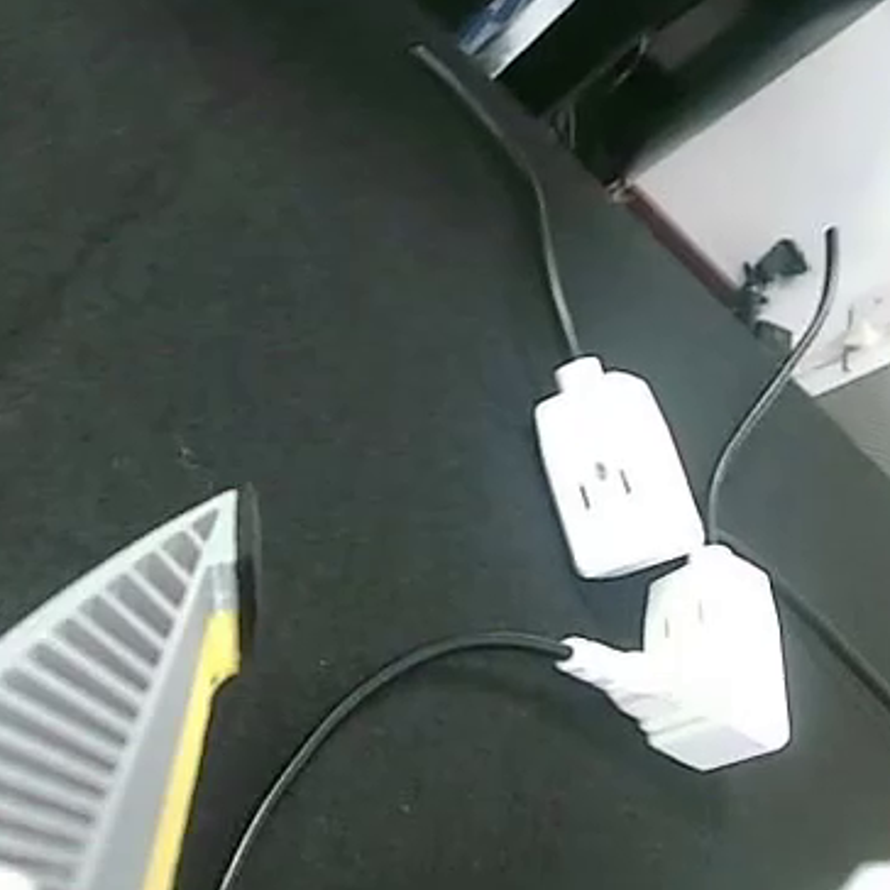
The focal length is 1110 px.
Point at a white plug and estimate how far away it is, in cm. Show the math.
Location: (610, 448)
Edge pixels: (580, 358), (644, 566)
Span in the image = √((644 − 580)² + (566 − 358)²) = 218 px
Physical span ≈ 5.8 cm
Distance from the camera = focal length × physical span / span in the image = 1110 × 5.8 / 218 = 29.5 cm
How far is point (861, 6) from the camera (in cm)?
126.5
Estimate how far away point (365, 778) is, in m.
0.225
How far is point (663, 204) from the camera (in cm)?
160.2
